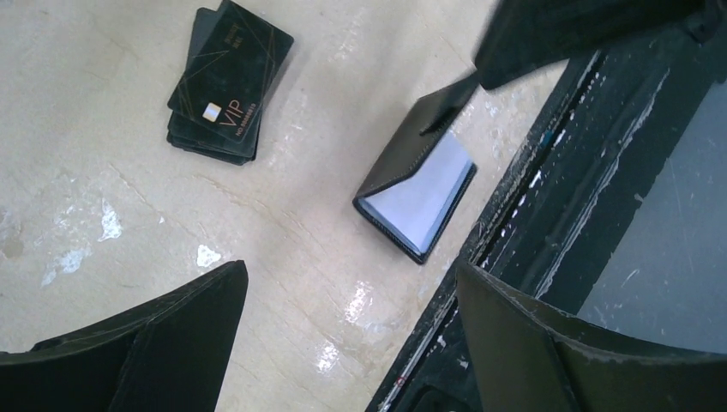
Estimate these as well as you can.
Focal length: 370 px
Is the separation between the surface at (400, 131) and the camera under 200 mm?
no
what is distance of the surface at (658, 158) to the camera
356 mm
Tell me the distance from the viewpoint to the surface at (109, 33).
258 mm
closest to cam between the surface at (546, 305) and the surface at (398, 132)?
the surface at (546, 305)
